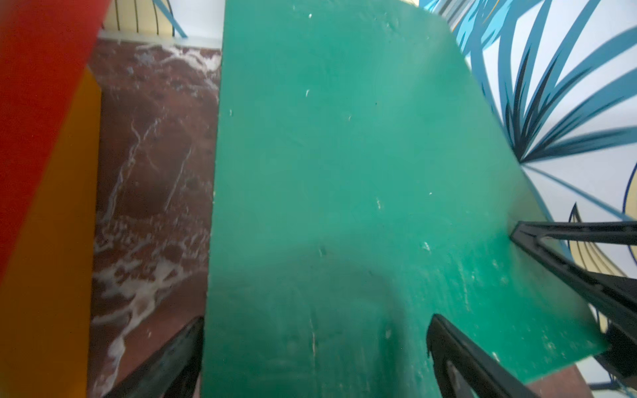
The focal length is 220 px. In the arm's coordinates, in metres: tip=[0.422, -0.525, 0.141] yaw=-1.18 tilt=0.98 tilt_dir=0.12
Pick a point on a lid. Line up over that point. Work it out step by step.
Lid: at (344, 155)
Spot straight below the gripper: (318, 324)
Gap right in the image ≈ 0.017 m
Gap up in the image ≈ 0.086 m
Image right, in the arm's axes = (cos(yaw), sin(yaw)) = (cos(-1.18), sin(-1.18)) = (0.381, -0.925)
Image up, in the arm's axes = (-sin(yaw), cos(yaw)) = (0.925, 0.381)
Move = gap right × image right + gap up × image up = 0.017 × (0.381, -0.925) + 0.086 × (0.925, 0.381) = (0.086, 0.017) m
New position = tip + move = (0.422, -0.525) + (0.086, 0.017) = (0.508, -0.508) m
Distance to move = √(0.086² + 0.017²) = 0.088 m
Already lined up (within 0.02 m)? 0.088 ≥ 0.02, so no
